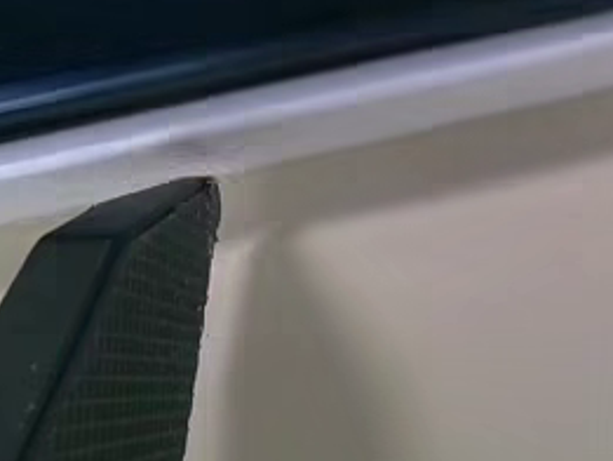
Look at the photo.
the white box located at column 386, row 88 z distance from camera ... 3.9 inches
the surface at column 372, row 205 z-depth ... 4.6 inches
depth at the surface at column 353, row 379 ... 4.4 inches
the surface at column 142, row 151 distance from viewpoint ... 3.9 inches
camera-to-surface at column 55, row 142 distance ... 3.8 inches
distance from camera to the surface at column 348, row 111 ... 4.0 inches
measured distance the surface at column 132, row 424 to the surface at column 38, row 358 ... 0.5 inches
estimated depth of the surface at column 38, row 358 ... 2.6 inches
